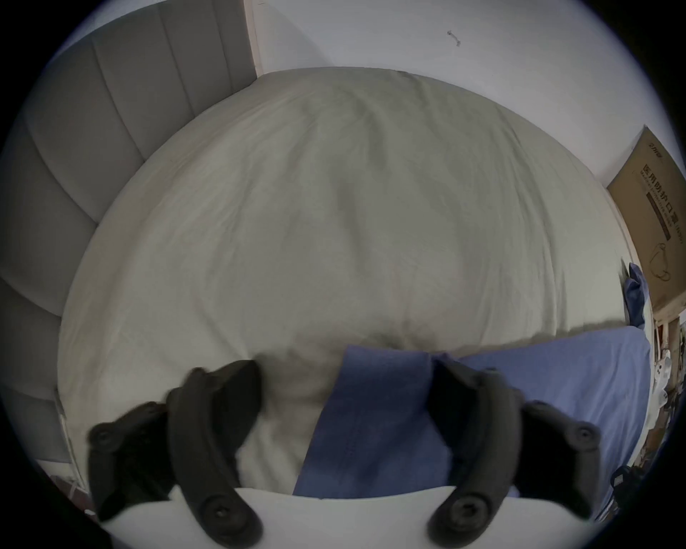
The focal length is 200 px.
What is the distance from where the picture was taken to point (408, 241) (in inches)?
4.68

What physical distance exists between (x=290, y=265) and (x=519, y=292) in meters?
0.152

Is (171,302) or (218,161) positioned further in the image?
(218,161)

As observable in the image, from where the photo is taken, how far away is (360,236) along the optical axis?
120mm

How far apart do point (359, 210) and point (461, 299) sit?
84 mm

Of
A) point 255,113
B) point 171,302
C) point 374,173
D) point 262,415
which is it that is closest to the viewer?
point 262,415

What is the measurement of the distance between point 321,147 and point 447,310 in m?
0.166

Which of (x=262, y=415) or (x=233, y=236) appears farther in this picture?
(x=233, y=236)

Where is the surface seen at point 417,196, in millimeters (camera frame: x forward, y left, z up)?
(135, -54, 58)

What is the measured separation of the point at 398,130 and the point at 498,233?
148 millimetres

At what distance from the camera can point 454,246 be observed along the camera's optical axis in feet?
0.387

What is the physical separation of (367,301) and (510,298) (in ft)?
0.319

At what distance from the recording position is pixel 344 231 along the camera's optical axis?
0.399 ft

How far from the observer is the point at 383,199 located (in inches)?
5.21

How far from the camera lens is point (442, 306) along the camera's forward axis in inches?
4.05

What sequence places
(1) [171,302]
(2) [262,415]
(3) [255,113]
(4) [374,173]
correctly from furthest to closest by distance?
(3) [255,113] → (4) [374,173] → (1) [171,302] → (2) [262,415]

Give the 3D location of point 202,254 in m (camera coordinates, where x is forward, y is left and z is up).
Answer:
(0.117, 0.096, 0.014)

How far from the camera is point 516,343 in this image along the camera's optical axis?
3.61 inches

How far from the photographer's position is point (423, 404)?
8.5 centimetres

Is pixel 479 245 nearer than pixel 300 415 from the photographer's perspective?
No

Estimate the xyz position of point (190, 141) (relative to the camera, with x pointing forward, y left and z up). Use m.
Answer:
(0.203, 0.230, 0.201)

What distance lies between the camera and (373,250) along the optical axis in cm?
11.6

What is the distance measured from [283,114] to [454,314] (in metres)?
0.288
